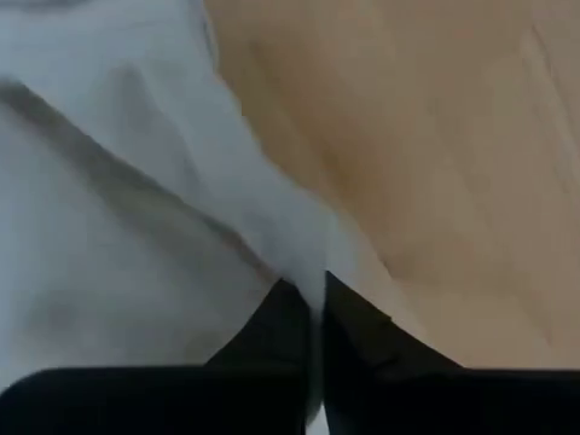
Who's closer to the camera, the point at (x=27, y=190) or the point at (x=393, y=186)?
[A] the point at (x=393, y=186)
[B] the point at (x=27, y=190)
[B]
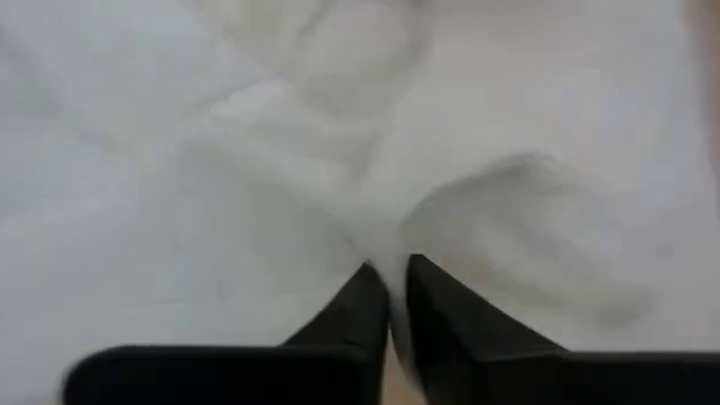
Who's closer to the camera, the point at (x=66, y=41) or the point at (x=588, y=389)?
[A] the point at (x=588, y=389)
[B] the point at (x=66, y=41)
[A]
